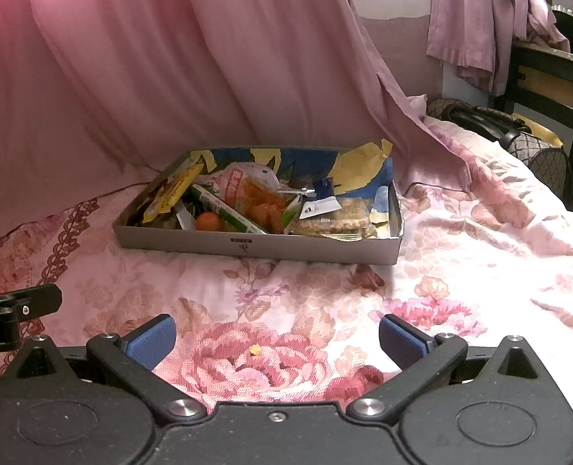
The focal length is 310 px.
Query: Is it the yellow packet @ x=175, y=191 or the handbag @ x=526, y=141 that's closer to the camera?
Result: Pretty sure it's the yellow packet.
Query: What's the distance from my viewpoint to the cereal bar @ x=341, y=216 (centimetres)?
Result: I'd estimate 32.0 cm.
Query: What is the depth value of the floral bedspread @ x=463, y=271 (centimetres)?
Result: 31.5 cm.
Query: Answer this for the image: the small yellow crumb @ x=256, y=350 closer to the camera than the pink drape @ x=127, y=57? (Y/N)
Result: Y
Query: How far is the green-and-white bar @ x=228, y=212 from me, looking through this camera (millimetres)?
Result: About 370 mm from the camera.
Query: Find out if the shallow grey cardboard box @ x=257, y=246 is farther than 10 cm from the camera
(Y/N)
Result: Y
